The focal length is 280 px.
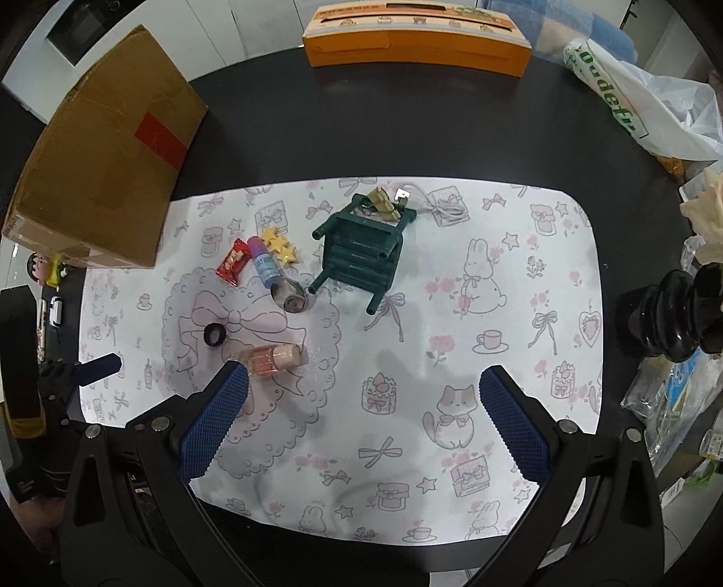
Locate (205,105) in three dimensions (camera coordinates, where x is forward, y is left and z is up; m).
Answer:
(0.343, 0.268, 0.308)

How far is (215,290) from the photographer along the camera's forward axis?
0.927ft

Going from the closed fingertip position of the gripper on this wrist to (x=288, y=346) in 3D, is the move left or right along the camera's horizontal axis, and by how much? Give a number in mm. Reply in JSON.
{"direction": "left", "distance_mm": 68}

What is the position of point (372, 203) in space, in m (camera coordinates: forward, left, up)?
(0.267, -0.009, 0.081)

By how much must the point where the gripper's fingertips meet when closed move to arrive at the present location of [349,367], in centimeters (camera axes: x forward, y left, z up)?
(12.1, 1.3, -3.8)

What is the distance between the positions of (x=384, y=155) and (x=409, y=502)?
375 mm

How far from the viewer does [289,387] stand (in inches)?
9.96

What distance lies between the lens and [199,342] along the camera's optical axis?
0.273 metres

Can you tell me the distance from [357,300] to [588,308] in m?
0.252

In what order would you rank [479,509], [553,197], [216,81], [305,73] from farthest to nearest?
[216,81]
[305,73]
[553,197]
[479,509]

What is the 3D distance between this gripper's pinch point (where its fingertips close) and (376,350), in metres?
0.124

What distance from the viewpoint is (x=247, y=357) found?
0.824 feet

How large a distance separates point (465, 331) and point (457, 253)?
2.97 inches

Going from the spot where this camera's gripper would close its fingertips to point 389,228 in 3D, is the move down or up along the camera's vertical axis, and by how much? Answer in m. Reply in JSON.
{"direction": "up", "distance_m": 0.083}

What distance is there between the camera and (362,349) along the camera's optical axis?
0.828ft

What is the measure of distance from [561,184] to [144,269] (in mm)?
563

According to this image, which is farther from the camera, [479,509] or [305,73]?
[305,73]

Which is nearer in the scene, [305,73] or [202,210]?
[202,210]

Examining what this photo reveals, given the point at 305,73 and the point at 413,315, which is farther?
the point at 305,73

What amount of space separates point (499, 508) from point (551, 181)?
377mm

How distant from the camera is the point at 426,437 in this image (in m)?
0.229

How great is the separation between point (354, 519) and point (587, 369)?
0.295m

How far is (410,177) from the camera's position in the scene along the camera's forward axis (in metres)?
0.280

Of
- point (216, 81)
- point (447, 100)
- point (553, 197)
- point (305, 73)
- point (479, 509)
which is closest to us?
point (479, 509)

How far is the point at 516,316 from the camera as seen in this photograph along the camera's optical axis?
24.0 cm

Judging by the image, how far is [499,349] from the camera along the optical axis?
0.776 ft

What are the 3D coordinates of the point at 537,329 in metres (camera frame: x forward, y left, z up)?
(0.235, -0.173, -0.043)
